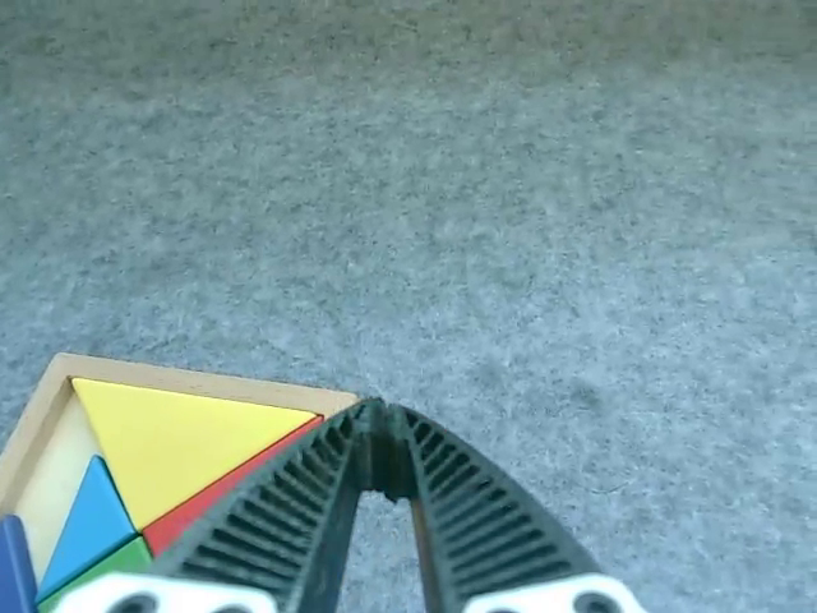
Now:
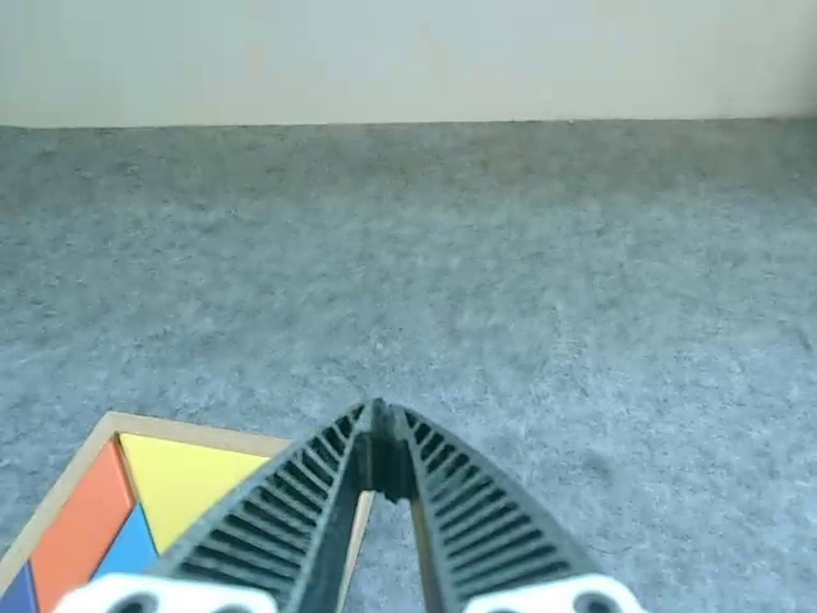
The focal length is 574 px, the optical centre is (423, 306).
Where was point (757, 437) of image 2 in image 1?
[755, 358]
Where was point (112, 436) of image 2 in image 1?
[65, 381]
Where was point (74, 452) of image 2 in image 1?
[28, 398]
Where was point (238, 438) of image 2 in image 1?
[201, 381]
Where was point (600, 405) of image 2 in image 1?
[591, 326]
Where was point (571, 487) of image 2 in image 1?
[558, 419]
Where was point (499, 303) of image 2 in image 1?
[483, 209]
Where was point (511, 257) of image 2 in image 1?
[496, 151]
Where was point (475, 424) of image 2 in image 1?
[457, 353]
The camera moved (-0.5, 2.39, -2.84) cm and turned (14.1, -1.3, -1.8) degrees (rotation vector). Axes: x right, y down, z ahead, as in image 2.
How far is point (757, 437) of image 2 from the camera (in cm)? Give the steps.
Match in image 1: (755, 358)
Lens distortion: small
Without the rotation = (755, 358) rotated by (-14.1, 1.3, 1.8) degrees = (788, 520)
Parallax in y = 520 - 437 = 83 px
Pixels from centre = 520 - 306 = 214 px
Depth = (focal length * move down - pixels from centre * move ahead) / parallax = (574 * 2.39 - 214 * (-2.84)) / 83 = (1371.86 - (-607.76)) / 83 = 1979.62 / 83 = 23.9 cm
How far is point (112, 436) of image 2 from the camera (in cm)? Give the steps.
Match in image 1: (65, 381)
Lens distortion: small
Without the rotation = (65, 381) rotated by (-14.1, 1.3, 1.8) degrees = (57, 518)
Parallax in y = 518 - 436 = 82 px
Pixels from centre = 518 - 306 = 212 px
Depth = (focal length * move down - pixels from centre * move ahead) / parallax = (574 * 2.39 - 212 * (-2.84)) / 82 = (1371.86 - (-602.08)) / 82 = 1973.94 / 82 = 24.1 cm
